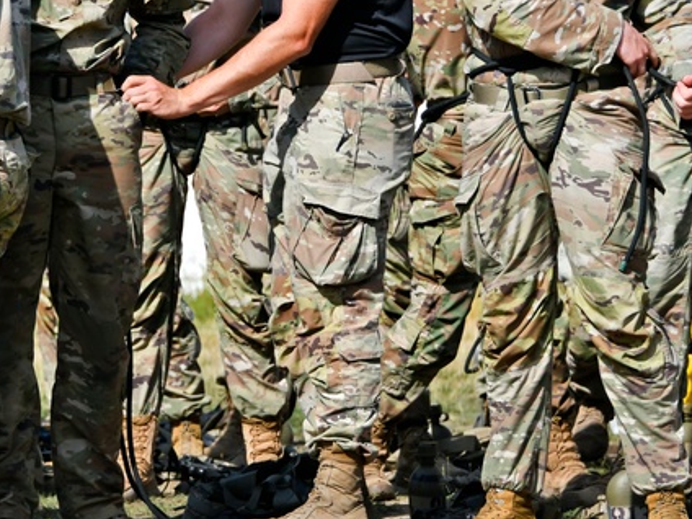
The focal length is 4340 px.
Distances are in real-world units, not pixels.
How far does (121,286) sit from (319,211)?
84cm

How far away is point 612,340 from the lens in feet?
45.3

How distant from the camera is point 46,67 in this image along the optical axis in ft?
47.0

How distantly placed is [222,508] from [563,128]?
240 cm

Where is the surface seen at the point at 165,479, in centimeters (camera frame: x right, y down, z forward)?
(-76, 92, 1829)

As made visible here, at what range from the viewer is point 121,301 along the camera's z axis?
1459cm

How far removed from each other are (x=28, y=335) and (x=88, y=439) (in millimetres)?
423

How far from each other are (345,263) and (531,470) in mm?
899

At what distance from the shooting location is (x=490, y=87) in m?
14.2

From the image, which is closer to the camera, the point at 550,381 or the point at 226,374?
the point at 550,381

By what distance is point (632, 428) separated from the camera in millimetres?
13905

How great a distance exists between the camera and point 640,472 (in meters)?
13.9

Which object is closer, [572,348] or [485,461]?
[485,461]

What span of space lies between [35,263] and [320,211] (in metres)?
1.07

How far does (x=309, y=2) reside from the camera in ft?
45.0

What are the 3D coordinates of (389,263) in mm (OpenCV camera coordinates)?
(192, 18, 19272)

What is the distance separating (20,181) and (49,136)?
2.05 ft

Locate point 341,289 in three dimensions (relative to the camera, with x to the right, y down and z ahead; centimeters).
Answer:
(-1, 10, 1419)

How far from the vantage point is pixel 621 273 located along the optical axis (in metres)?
13.7

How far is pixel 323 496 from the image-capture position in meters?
14.4

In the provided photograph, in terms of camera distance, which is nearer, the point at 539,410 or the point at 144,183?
the point at 539,410
